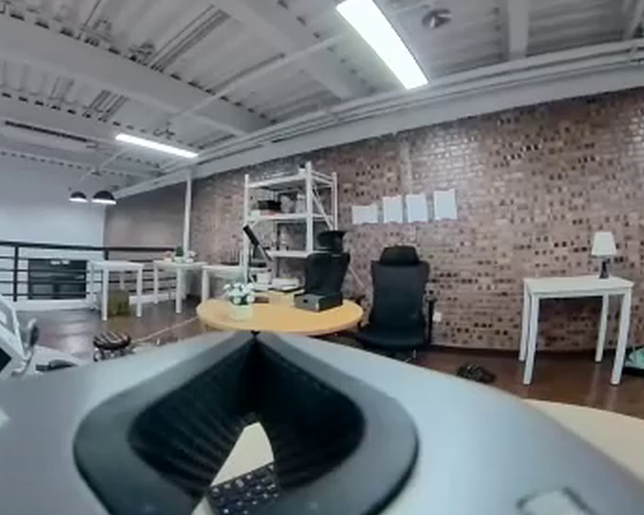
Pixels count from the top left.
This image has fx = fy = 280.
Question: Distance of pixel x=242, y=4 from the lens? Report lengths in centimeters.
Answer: approx. 127.0 cm

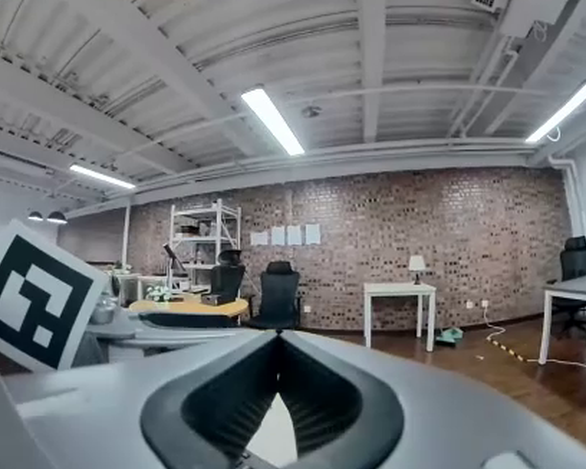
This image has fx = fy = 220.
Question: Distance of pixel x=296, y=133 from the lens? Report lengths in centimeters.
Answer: approx. 295.5 cm

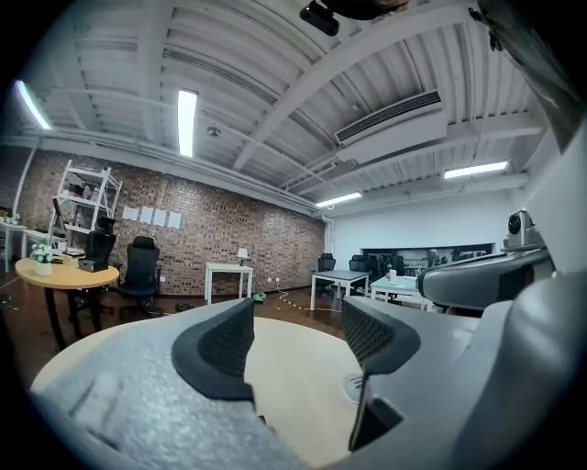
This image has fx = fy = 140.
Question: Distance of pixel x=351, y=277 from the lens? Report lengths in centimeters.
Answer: approx. 224.0 cm

